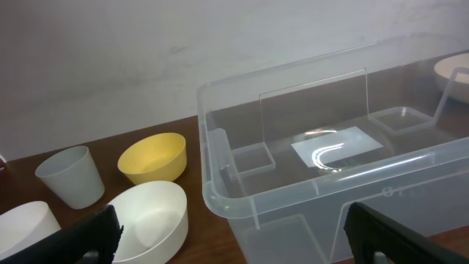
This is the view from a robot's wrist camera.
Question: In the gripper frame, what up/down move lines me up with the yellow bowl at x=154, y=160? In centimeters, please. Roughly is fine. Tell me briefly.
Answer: Move the gripper 17 cm down.

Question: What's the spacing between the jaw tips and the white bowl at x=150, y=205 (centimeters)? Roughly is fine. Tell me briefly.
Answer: Estimated at 28 cm.

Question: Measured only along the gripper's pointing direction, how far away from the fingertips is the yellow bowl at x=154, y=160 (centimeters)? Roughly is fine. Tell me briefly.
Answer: 31 cm from the fingertips.

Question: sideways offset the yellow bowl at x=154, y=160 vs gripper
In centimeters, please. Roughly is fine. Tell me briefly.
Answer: 15 cm to the left.

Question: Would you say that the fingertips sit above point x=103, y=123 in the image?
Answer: No.

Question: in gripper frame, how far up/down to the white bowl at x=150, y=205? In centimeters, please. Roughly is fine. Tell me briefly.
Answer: Move 17 cm down.

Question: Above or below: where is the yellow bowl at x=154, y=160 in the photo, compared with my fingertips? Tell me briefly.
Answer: In the photo, the yellow bowl at x=154, y=160 is above the fingertips.

